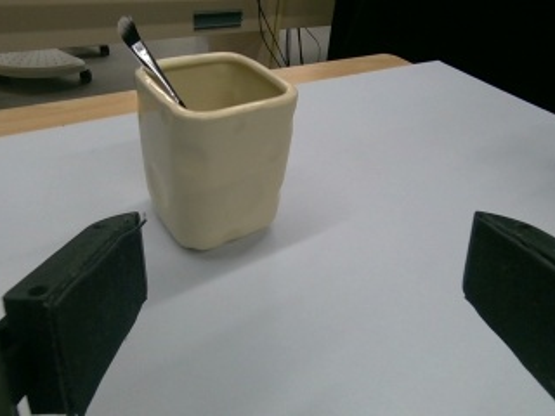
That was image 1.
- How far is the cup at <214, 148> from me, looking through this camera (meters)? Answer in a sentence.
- The cup at <214, 148> sits about 0.203 m away.
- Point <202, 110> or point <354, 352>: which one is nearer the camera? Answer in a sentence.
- I'd say point <354, 352>.
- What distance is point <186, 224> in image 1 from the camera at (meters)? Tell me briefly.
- Approximately 0.238 m.
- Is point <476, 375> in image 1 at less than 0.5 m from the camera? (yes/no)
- Yes
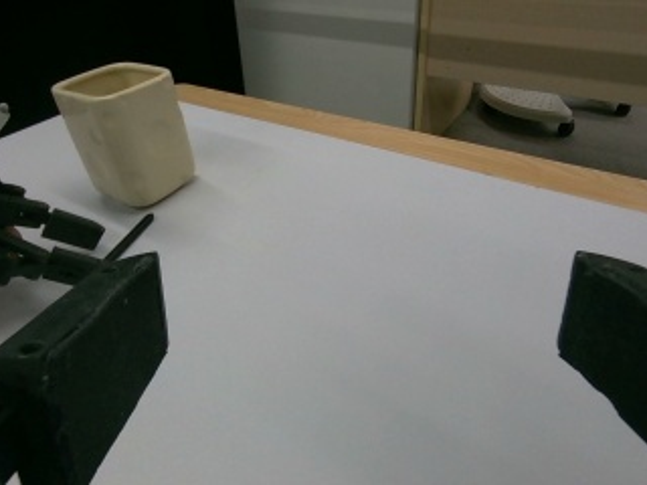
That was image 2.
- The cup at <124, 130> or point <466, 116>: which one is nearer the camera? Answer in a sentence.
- The cup at <124, 130> is closer.
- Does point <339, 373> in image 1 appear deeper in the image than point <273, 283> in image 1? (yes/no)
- No
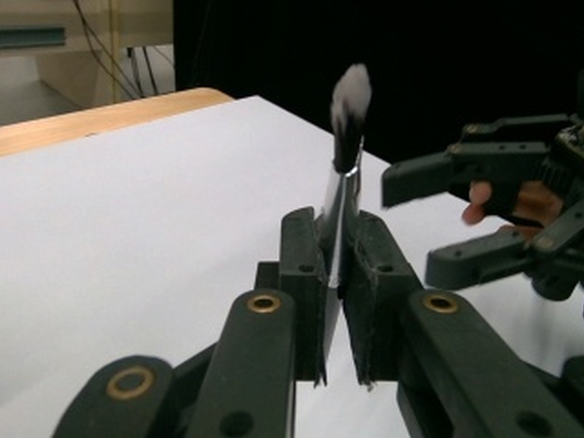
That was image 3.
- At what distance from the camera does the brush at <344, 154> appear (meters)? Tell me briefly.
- Roughly 0.076 m from the viewpoint.
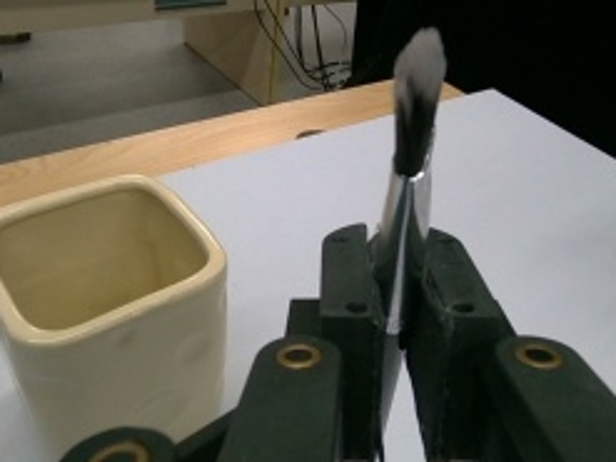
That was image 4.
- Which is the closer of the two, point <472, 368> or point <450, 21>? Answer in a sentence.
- It looks like point <472, 368> is nearer.
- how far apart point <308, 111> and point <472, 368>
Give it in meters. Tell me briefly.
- Somewhere around 0.528 m.
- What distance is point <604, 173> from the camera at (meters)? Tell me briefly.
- Approximately 0.524 m.
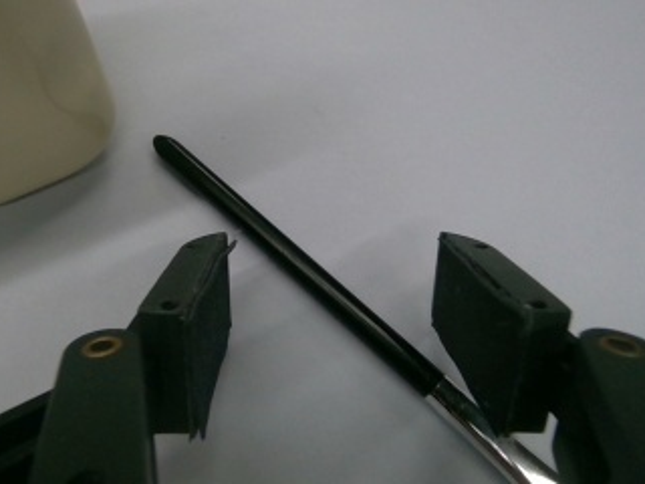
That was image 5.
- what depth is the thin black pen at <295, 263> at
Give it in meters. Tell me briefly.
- Somewhere near 0.113 m.
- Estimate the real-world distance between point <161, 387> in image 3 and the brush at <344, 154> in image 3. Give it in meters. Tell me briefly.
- Roughly 0.050 m.
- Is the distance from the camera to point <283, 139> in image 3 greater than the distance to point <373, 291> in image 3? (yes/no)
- Yes
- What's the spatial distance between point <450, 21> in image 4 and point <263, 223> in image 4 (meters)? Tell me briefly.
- Looks like 1.197 m.
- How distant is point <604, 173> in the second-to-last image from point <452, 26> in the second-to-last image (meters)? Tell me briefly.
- roughly 0.990 m
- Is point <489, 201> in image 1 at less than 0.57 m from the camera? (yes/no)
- Yes
